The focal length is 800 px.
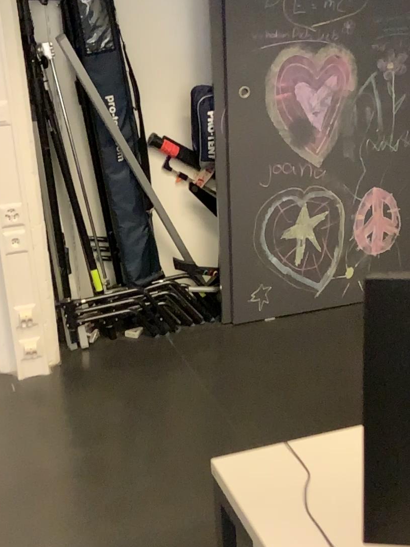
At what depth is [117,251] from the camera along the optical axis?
11.7 feet

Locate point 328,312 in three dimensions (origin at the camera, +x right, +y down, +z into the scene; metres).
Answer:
(0.58, 0.18, 3.79)

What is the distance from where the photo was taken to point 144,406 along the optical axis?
3.05m

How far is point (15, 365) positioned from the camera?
3329mm

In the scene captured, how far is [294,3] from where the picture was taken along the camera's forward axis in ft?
10.7

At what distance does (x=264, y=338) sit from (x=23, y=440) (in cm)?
120

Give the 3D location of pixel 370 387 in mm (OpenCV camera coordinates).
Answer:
(188, 130, 919)

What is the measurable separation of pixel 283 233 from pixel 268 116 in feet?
1.77

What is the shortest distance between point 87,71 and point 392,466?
2.60 metres

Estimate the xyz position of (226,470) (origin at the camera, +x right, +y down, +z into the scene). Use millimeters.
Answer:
(38, 341, 1391)

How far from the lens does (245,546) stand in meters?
1.68

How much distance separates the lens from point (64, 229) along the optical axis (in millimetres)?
3352

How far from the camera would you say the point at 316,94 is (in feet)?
11.3

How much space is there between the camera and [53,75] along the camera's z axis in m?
3.19

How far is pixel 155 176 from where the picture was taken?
3652 mm
